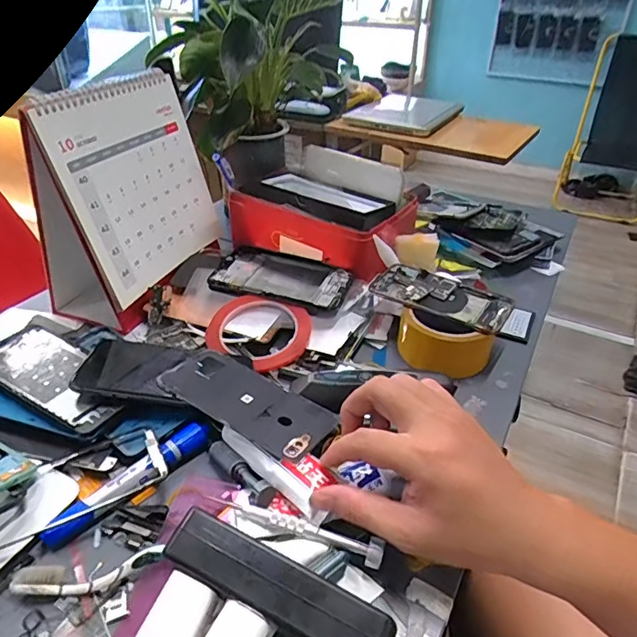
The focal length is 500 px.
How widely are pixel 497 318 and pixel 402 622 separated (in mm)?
292

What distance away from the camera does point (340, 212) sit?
0.593 meters

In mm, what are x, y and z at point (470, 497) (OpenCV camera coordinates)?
(89, 104, 293)

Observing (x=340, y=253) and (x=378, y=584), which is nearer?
(x=378, y=584)

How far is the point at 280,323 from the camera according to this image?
1.736ft

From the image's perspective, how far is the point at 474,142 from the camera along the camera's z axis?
1.592 metres

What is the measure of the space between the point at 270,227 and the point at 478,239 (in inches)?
11.11

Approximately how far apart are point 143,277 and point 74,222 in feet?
0.307

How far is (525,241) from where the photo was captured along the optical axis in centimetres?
67.5

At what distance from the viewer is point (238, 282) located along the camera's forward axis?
1.875ft

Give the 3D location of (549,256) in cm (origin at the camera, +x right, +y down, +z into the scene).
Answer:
(31.4, -8.4, 68.2)

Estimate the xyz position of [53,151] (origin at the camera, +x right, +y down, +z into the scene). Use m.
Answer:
(-0.238, -0.150, 0.451)

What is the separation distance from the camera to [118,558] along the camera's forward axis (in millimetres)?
340

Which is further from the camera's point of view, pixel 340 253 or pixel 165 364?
pixel 340 253

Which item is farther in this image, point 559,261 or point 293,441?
point 559,261

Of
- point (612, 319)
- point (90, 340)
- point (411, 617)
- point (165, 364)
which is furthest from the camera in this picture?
point (612, 319)

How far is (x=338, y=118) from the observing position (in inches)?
52.83

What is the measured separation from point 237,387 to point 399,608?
211mm

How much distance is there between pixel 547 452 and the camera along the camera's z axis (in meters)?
1.342

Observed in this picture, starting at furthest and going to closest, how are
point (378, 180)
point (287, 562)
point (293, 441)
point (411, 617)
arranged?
point (378, 180) > point (293, 441) > point (411, 617) > point (287, 562)

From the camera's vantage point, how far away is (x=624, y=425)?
141.1 cm

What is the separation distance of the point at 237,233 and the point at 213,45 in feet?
0.768

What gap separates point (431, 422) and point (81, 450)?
27.7cm
